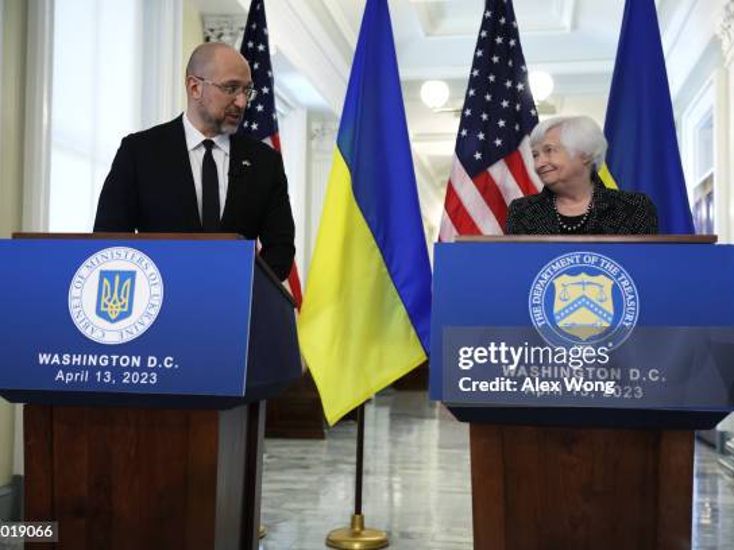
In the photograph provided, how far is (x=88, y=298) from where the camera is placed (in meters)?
1.73

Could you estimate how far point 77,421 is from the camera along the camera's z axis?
6.04 feet

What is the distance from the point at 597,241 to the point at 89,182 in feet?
11.9

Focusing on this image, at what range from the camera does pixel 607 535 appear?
1879mm

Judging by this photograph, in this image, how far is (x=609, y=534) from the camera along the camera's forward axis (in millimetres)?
1878

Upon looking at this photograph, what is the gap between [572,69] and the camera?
9309 mm

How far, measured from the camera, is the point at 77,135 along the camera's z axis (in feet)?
15.1

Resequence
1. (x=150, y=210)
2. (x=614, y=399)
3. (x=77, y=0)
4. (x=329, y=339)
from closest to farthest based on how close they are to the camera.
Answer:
1. (x=614, y=399)
2. (x=150, y=210)
3. (x=329, y=339)
4. (x=77, y=0)

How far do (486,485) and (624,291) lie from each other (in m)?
0.54

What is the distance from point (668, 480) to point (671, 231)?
2218mm

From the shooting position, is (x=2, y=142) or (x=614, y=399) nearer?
(x=614, y=399)

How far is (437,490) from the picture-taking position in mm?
4808

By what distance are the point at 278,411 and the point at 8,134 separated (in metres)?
3.98

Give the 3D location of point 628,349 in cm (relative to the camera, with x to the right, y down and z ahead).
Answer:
(54, 16, 174)

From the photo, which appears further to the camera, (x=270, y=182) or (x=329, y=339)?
(x=329, y=339)

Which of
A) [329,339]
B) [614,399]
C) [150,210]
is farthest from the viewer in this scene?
[329,339]

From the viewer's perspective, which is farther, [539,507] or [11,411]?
[11,411]

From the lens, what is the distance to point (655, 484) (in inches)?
73.7

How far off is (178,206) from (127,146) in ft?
0.83

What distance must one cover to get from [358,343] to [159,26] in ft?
10.0

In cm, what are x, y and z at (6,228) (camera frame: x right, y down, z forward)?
(-156, -20, 363)

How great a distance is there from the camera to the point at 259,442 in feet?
7.38

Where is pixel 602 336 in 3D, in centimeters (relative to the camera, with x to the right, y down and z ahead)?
(49, 13, 175)
